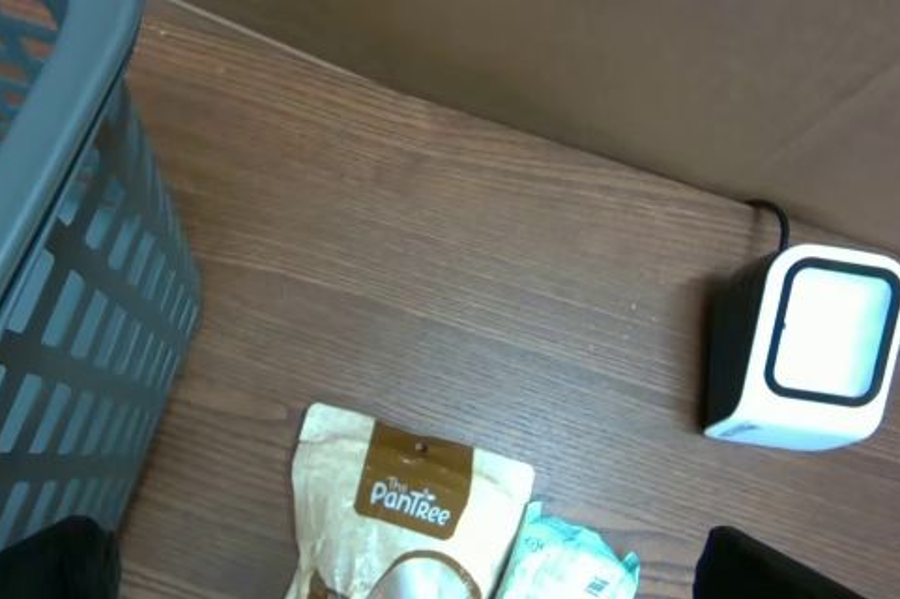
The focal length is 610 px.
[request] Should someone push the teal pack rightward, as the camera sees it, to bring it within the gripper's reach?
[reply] No
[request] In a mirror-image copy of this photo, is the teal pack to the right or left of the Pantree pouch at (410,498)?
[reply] Left
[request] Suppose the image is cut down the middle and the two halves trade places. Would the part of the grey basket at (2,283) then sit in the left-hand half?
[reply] No
